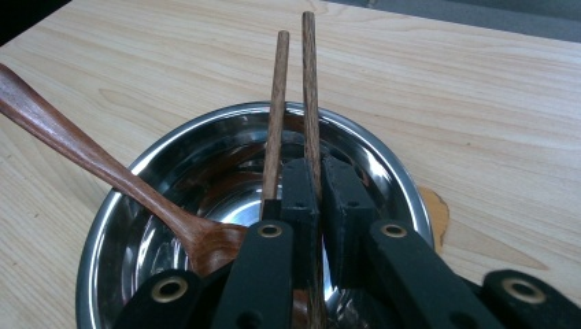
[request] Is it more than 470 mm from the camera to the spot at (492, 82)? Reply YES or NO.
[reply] NO
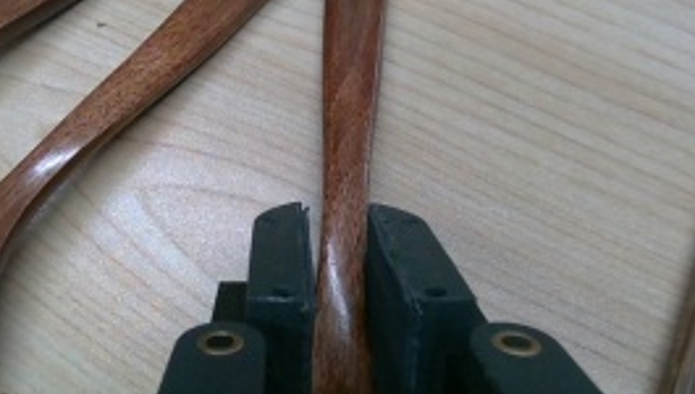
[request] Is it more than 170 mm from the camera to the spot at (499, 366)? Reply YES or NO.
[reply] NO
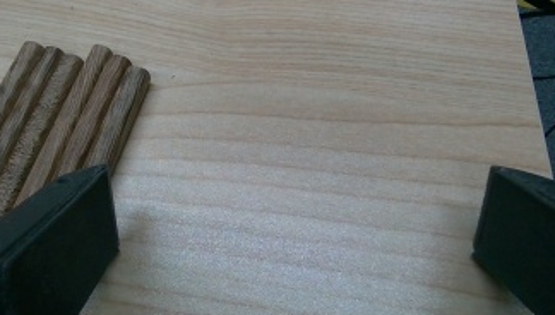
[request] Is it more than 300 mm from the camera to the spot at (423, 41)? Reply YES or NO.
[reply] NO
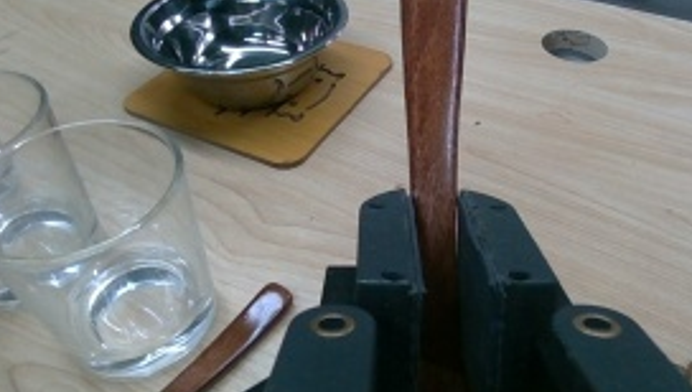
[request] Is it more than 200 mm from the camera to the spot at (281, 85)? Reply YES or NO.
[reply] YES
